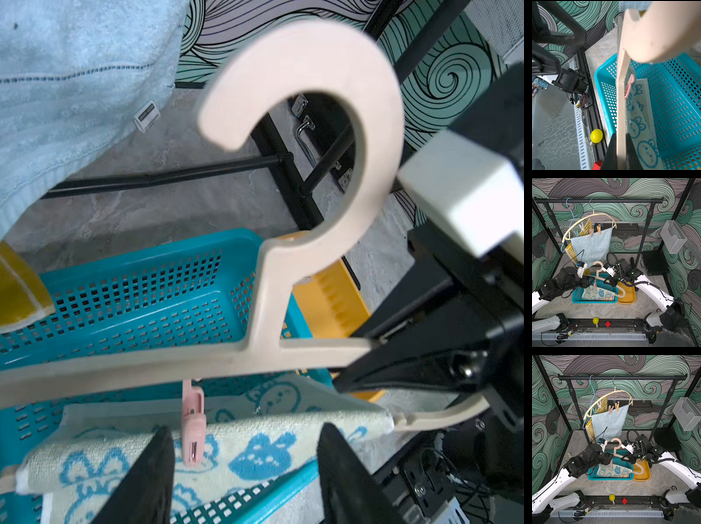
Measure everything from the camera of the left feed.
Prompt: How far are you from the bunny towel at pixel (268,453)? Measure from the fingertips. Tell me briefly.
Response: roughly 12.9 centimeters

